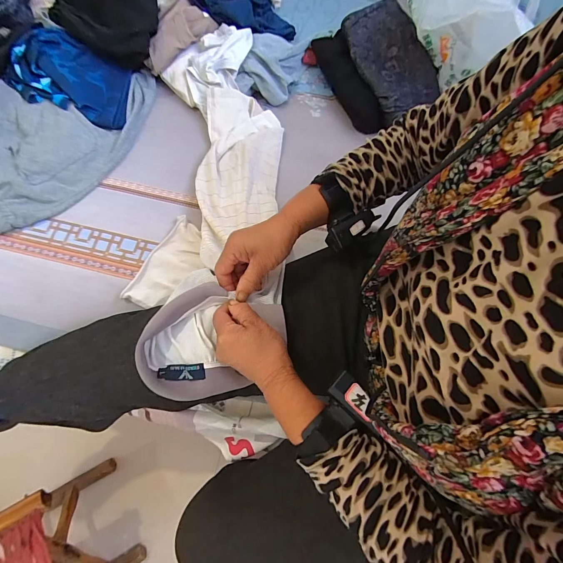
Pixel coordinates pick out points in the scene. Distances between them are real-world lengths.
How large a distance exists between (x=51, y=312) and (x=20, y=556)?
47.7 cm

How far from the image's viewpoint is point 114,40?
0.63 meters

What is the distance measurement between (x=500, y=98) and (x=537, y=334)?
215mm

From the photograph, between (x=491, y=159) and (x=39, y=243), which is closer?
(x=491, y=159)

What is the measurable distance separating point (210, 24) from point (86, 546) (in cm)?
133.9

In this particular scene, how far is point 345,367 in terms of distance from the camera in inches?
16.77

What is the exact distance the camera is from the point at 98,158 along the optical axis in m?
0.64

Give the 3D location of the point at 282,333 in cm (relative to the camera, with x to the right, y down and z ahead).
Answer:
(0.1, 6.5, 39.6)

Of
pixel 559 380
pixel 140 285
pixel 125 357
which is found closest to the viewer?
pixel 559 380

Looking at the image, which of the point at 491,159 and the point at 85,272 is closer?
the point at 491,159

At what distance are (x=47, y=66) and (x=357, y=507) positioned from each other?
0.90 m

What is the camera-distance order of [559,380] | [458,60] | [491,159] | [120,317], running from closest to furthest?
[559,380], [491,159], [120,317], [458,60]

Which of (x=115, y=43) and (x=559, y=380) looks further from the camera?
(x=115, y=43)

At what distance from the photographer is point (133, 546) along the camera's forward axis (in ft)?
2.76

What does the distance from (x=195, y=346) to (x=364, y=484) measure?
23.5 centimetres

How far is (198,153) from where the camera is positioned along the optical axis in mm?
690

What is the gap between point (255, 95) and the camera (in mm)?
703

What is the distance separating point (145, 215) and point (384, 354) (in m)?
0.51

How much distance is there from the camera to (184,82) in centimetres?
69.0

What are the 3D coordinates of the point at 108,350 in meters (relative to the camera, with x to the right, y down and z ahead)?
(-0.238, 0.096, 0.434)

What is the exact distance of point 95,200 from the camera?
0.62 m

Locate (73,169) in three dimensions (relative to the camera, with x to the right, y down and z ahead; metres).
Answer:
(-0.409, -0.220, 0.617)

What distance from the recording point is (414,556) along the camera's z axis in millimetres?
248
